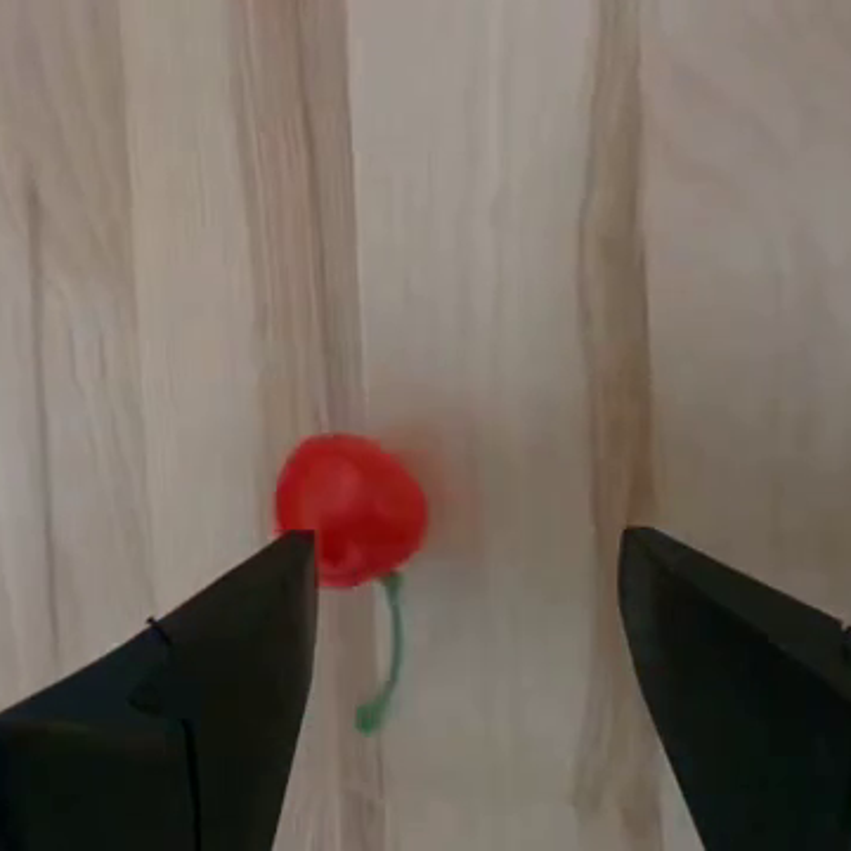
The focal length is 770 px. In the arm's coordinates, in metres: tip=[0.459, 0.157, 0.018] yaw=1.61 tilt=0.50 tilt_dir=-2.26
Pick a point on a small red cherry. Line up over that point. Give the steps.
Small red cherry: pixel (353, 502)
Going straight down, the gripper lands at: (500, 538)
Gap right in the image: about -0.021 m
Gap up in the image: about 0.007 m
Image right, in the arm's axes = (cos(yaw), sin(yaw)) = (cos(1.61), sin(1.61)) = (-0.039, 0.999)
Image up, in the arm's axes = (-sin(yaw), cos(yaw)) = (-0.999, -0.039)
Move = gap right * image right + gap up * image up = -0.021 * (-0.039, 0.999) + 0.007 * (-0.999, -0.039) = (-0.006, -0.021) m
New position = tip + move = (0.459, 0.157) + (-0.006, -0.021) = (0.453, 0.136) m
Distance to move = sqrt((-0.006)^2 + (-0.021)^2) = 0.022 m
Lined up before moving (within 0.02 m)? 0.022 >= 0.02, so no
